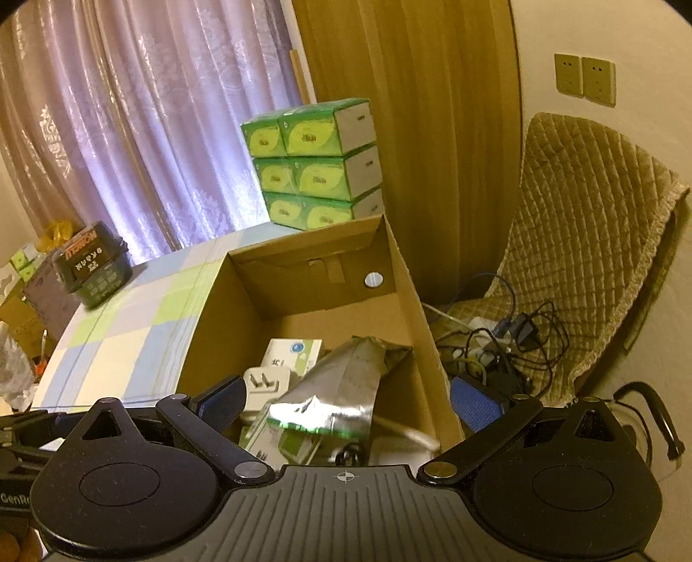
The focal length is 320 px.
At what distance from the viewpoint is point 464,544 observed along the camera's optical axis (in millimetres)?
37

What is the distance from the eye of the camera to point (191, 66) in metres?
1.056

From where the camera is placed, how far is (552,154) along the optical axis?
0.518 metres

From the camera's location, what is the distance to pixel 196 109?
1199mm

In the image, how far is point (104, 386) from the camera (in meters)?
0.441

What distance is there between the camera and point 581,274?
0.510 m

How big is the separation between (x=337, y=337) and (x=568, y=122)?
0.593m

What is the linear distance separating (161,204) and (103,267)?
952 mm

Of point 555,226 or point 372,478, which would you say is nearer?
point 372,478

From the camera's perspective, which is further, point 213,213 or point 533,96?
point 213,213

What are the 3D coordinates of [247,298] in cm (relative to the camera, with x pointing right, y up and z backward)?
(-13.6, 0.1, -43.9)

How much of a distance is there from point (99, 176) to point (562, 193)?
1.869 meters

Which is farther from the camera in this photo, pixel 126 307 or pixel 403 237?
pixel 403 237

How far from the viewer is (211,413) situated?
0.093 m

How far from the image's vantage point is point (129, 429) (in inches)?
2.41

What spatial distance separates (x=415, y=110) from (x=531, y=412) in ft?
2.324

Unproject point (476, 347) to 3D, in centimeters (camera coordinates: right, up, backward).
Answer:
(28.8, -10.4, -66.6)
